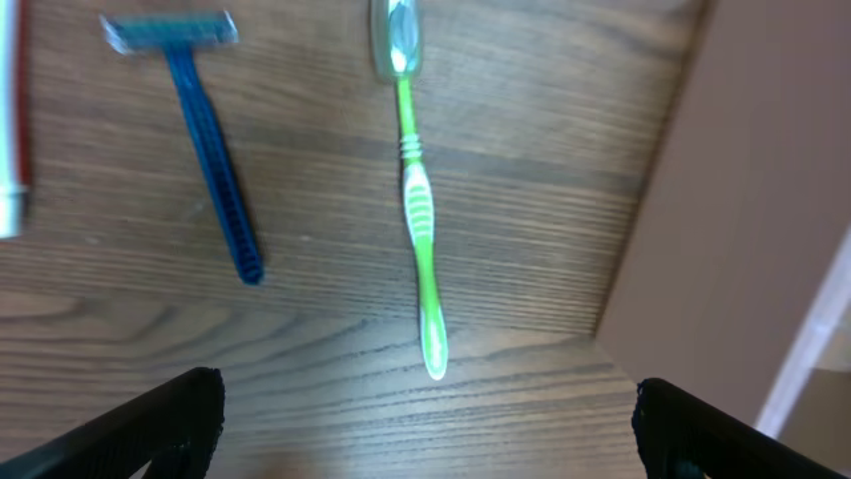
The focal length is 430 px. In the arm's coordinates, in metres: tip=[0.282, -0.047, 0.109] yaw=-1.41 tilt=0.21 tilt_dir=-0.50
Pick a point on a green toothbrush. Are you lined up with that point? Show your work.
Green toothbrush: at (415, 212)
Spot straight below the gripper: (393, 237)
Gap right in the image ≈ 0.010 m
Gap up in the image ≈ 0.015 m
Image right, in the arm's axes = (cos(yaw), sin(yaw)) = (cos(-1.41), sin(-1.41)) = (0.160, -0.987)
Image up, in the arm's axes = (-sin(yaw), cos(yaw)) = (0.987, 0.160)
Move = gap right × image right + gap up × image up = 0.010 × (0.160, -0.987) + 0.015 × (0.987, 0.160) = (0.016, -0.007) m
New position = tip + move = (0.282, -0.047) + (0.016, -0.007) = (0.298, -0.054) m
Distance to move = √(0.016² + (-0.007)²) = 0.017 m
Lined up (within 0.02 m)? 0.017 < 0.02, so yes
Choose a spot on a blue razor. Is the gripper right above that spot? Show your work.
Blue razor: at (213, 159)
Spot straight below the gripper: (393, 237)
Gap right in the image ≈ -0.077 m
Gap up in the image ≈ 0.040 m
Image right, in the arm's axes = (cos(yaw), sin(yaw)) = (cos(-1.41), sin(-1.41)) = (0.160, -0.987)
Image up, in the arm's axes = (-sin(yaw), cos(yaw)) = (0.987, 0.160)
Move = gap right × image right + gap up × image up = -0.077 × (0.160, -0.987) + 0.040 × (0.987, 0.160) = (0.027, 0.082) m
New position = tip + move = (0.282, -0.047) + (0.027, 0.082) = (0.309, 0.035) m
Distance to move = √(0.027² + 0.082²) = 0.086 m
Lined up (within 0.02 m)? 0.086 ≥ 0.02, so no
